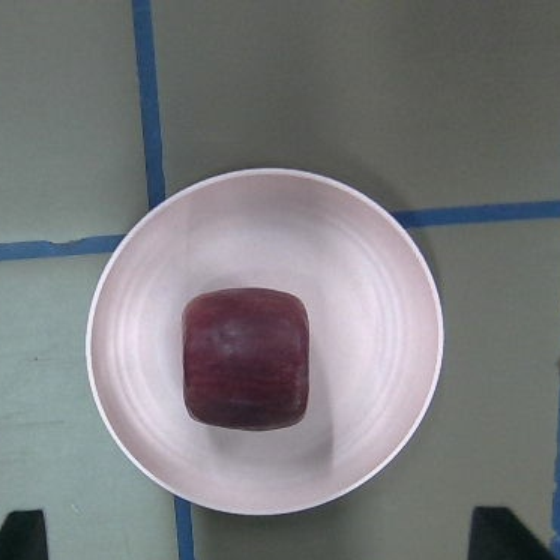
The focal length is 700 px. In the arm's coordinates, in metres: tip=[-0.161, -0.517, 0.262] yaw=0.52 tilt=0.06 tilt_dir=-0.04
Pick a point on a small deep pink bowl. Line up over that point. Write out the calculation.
Small deep pink bowl: pixel (292, 231)
Going straight down, the gripper lands at: (220, 350)
Gap right in the picture ≈ 0.044 m
Gap up in the picture ≈ 0.051 m
Picture right, in the arm's axes = (cos(yaw), sin(yaw)) = (cos(0.52), sin(0.52)) = (0.868, 0.497)
Picture up, in the arm's axes = (-sin(yaw), cos(yaw)) = (-0.497, 0.868)
Move = gap right × picture right + gap up × picture up = 0.044 × (0.868, 0.497) + 0.051 × (-0.497, 0.868) = (0.013, 0.066) m
New position = tip + move = (-0.161, -0.517) + (0.013, 0.066) = (-0.148, -0.451) m
Length of the move = √(0.013² + 0.066²) = 0.067 m
Lined up before the move (within 0.02 m)? 0.067 ≥ 0.02, so no
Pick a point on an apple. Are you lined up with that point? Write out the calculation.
Apple: pixel (245, 334)
Going straight down, the gripper lands at: (220, 350)
Gap right in the picture ≈ 0.012 m
Gap up in the picture ≈ 0.007 m
Picture right, in the arm's axes = (cos(yaw), sin(yaw)) = (cos(0.52), sin(0.52)) = (0.868, 0.497)
Picture up, in the arm's axes = (-sin(yaw), cos(yaw)) = (-0.497, 0.868)
Move = gap right × picture right + gap up × picture up = 0.012 × (0.868, 0.497) + 0.007 × (-0.497, 0.868) = (0.007, 0.012) m
New position = tip + move = (-0.161, -0.517) + (0.007, 0.012) = (-0.154, -0.505) m
Length of the move = √(0.007² + 0.012²) = 0.014 m
Lined up (within 0.02 m)? 0.014 < 0.02, so yes
